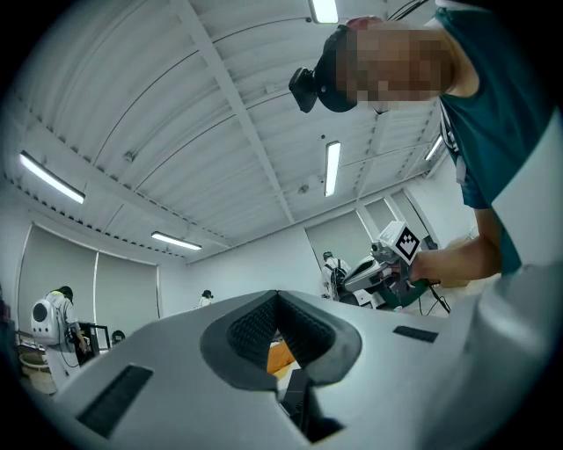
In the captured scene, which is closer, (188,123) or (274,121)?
(188,123)

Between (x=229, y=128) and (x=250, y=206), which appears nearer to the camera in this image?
(x=229, y=128)

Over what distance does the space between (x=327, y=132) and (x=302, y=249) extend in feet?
9.064

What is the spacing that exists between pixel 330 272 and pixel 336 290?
349 mm

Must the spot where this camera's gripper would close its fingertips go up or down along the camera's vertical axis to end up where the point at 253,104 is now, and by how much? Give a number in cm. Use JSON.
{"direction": "up", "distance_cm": 135.4}

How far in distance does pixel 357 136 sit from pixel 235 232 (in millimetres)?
3553

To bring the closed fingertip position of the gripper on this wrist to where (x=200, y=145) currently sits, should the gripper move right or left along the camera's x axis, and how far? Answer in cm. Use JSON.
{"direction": "left", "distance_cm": 97.8}

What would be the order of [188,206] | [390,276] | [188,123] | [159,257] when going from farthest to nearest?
[159,257] > [188,206] > [188,123] > [390,276]

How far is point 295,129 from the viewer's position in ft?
4.983

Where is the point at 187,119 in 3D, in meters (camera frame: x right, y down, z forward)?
(-0.972, -1.121, 0.991)

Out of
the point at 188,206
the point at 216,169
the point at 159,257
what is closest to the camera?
the point at 216,169

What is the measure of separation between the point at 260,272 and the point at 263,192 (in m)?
2.235

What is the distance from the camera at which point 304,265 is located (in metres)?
3.361

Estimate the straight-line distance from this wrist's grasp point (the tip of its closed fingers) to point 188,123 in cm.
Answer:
178.1

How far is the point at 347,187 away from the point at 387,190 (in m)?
1.761

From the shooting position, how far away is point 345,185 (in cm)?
311.3

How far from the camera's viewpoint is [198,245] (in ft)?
9.349

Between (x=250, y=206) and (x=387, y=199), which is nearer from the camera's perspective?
(x=250, y=206)

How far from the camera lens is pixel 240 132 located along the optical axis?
1356mm

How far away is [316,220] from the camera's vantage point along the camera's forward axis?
12.382ft

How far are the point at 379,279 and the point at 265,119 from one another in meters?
1.774

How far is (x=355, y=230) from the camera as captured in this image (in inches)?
136.97

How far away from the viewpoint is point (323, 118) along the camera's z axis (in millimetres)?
1437

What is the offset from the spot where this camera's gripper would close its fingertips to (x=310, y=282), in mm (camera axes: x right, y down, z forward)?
(754, 1384, 3053)

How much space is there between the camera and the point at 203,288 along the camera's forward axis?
12.148 ft

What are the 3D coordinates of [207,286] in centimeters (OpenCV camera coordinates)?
(-235.3, 196.1, 371.6)

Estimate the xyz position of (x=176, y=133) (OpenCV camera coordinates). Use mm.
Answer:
(-1156, -1031, 1062)
